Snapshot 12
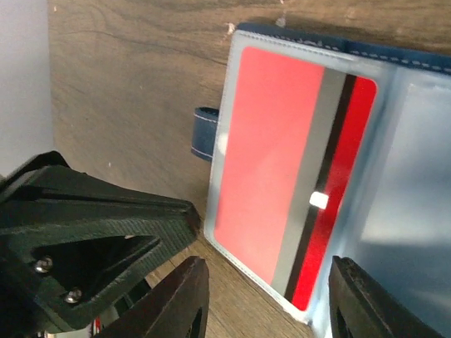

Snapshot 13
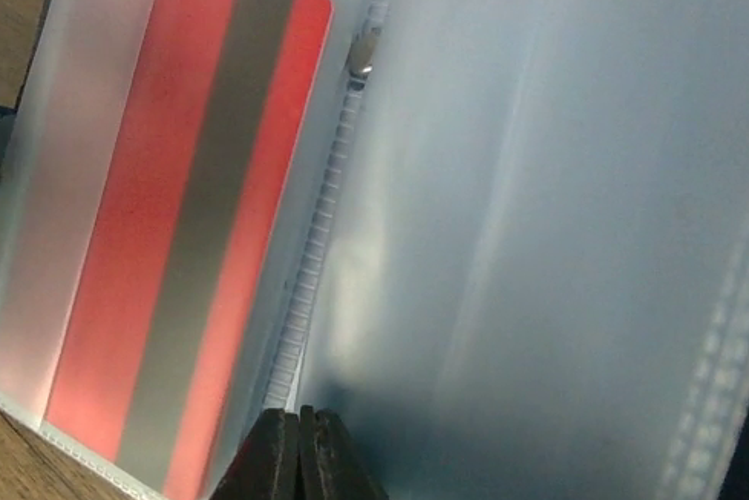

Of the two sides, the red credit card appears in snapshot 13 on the left.
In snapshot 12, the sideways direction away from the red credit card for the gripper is left.
